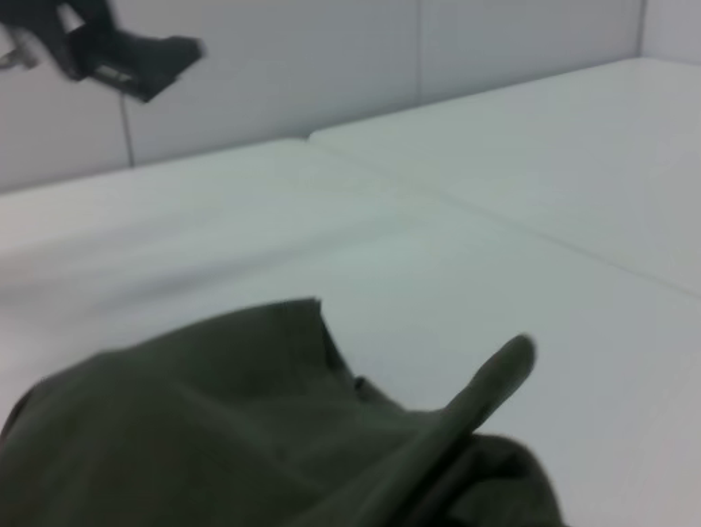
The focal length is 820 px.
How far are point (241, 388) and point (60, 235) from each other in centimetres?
37.9

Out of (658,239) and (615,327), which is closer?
(615,327)

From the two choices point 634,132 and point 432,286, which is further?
point 634,132

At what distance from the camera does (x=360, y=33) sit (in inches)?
39.38

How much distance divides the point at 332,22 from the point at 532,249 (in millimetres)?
471

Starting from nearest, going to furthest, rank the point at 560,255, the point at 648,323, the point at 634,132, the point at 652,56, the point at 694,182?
the point at 648,323 → the point at 560,255 → the point at 694,182 → the point at 634,132 → the point at 652,56

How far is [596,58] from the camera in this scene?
1.233m

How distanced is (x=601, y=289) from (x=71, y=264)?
1.339 ft

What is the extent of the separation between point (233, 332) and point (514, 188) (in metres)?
0.405

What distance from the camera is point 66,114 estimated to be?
33.29 inches

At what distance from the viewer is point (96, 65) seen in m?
0.524

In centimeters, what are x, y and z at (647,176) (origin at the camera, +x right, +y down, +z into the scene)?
(27.7, -8.1, 76.4)

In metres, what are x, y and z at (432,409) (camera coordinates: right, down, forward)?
(0.044, 0.078, 0.437)

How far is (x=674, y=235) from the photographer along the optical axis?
2.084 ft

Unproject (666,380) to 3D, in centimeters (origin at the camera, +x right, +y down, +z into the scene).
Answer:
(17.2, 6.3, 45.0)

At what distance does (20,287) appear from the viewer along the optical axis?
24.80 inches

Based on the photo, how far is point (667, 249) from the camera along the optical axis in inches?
24.09

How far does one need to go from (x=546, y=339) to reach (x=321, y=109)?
1.908ft

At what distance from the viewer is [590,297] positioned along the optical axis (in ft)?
1.803

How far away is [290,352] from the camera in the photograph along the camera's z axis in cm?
43.9

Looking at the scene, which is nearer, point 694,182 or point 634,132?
point 694,182

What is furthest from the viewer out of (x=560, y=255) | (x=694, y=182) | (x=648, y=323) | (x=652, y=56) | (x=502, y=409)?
(x=652, y=56)

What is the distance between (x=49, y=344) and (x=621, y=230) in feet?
1.421
